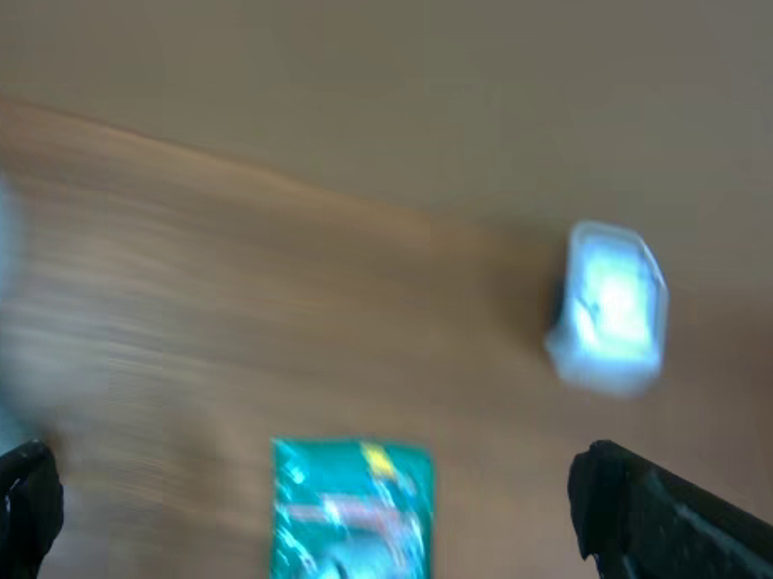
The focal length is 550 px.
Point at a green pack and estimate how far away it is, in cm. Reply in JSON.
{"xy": [353, 486], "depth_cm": 45.9}
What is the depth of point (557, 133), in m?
0.514
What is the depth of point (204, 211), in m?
0.593
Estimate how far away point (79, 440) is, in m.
0.454
